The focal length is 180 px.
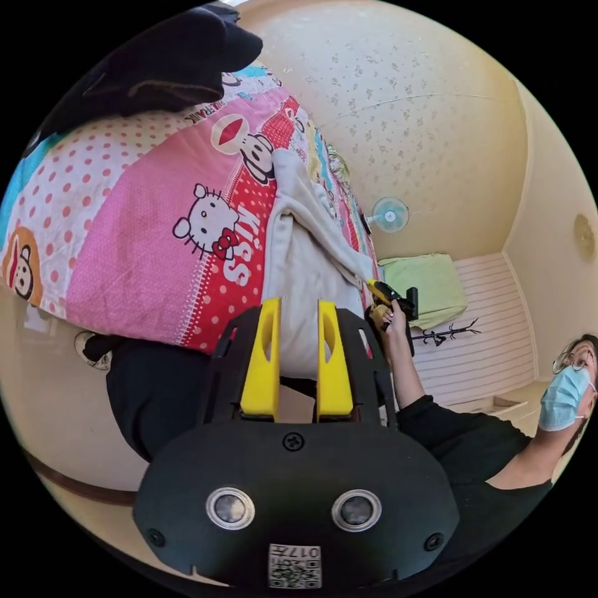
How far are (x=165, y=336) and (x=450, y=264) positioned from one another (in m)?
3.021

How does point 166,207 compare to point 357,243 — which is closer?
point 166,207

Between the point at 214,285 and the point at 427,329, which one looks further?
the point at 427,329

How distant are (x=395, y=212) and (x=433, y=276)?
1278 mm

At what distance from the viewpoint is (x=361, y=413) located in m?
0.059

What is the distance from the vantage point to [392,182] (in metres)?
1.311

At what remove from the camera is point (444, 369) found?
193.1cm

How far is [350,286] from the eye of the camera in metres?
0.536

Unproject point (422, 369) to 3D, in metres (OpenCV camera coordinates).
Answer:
(1.764, 0.933, 2.112)

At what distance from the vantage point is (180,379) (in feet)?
0.453

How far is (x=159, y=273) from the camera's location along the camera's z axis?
115mm

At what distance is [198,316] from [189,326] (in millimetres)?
13

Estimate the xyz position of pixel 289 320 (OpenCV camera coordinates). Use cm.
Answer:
(-1.6, 2.0, 23.8)

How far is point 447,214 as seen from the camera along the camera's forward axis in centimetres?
147.3

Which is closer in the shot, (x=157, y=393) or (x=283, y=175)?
(x=157, y=393)

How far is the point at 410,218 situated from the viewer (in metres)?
1.681

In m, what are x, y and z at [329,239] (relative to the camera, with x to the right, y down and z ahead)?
(0.065, -0.151, 0.383)

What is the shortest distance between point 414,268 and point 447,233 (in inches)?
27.23

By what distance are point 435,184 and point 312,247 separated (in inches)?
74.77

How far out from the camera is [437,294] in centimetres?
195.7

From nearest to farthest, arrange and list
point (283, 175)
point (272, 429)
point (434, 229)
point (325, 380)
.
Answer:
point (272, 429), point (325, 380), point (283, 175), point (434, 229)

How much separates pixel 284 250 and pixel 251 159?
8.17 inches

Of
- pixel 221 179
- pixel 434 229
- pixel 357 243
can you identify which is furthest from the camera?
pixel 434 229
